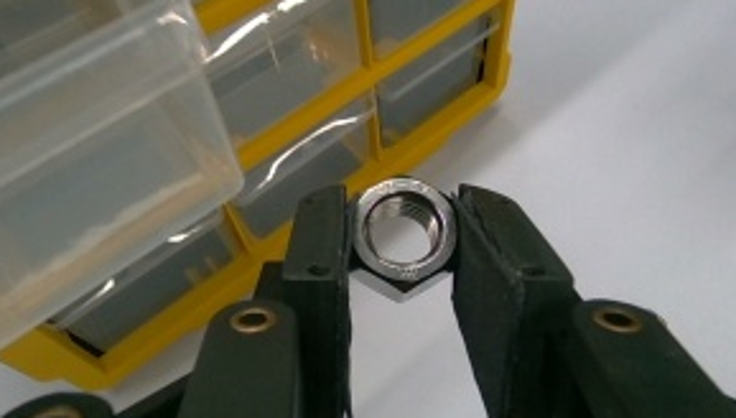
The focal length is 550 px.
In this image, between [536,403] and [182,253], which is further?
[182,253]

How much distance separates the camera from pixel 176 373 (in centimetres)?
37.4

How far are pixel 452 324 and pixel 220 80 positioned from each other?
0.22 meters

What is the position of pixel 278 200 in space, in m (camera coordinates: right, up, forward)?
(-0.062, 0.006, 0.382)

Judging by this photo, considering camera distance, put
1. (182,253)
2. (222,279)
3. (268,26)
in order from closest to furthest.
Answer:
(268,26)
(182,253)
(222,279)

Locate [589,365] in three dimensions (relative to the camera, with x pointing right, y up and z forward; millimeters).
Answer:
(26, -18, 66)

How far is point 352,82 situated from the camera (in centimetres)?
34.7

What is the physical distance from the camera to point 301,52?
0.31 meters

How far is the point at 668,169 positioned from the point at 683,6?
20.6cm

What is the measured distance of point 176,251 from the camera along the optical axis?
32.6cm

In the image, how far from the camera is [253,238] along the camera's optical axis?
0.39 metres

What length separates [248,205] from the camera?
1.182 feet

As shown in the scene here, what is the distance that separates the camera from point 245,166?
0.32 meters

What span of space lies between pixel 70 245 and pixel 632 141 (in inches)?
16.80

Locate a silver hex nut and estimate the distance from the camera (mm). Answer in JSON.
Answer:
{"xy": [406, 240], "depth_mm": 418}

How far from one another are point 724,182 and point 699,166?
2.1 cm

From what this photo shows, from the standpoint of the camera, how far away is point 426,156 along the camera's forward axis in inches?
17.94

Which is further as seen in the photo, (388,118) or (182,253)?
(388,118)
